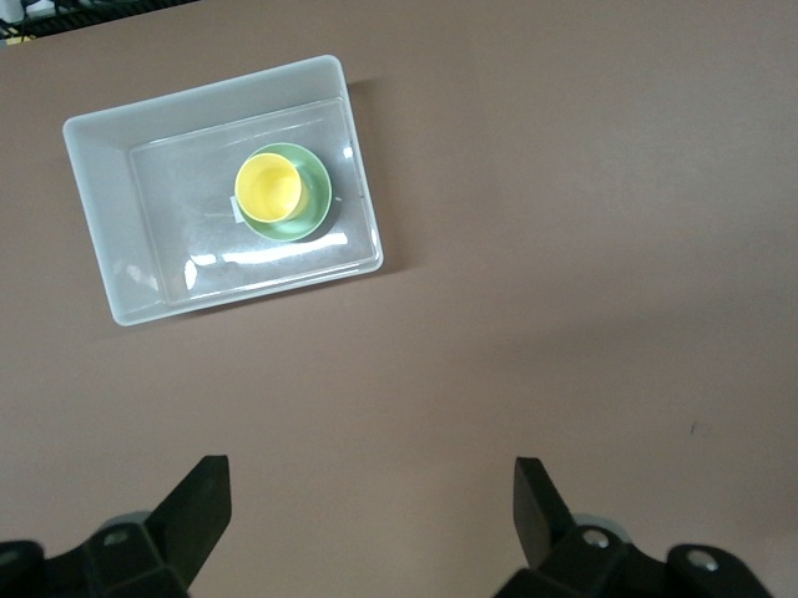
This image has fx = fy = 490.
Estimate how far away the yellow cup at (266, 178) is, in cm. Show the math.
Physical size: about 7.6 cm
Edges: (258, 155), (280, 220)
Size in the image = sqrt((280 - 258)^2 + (220 - 155)^2) = 69 px
Distance from the camera = focal length * physical size / size in the image = 490 * 7.6 / 69 = 54.0 cm
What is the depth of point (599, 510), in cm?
66.2
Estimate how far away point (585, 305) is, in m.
0.64
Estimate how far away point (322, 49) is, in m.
0.62
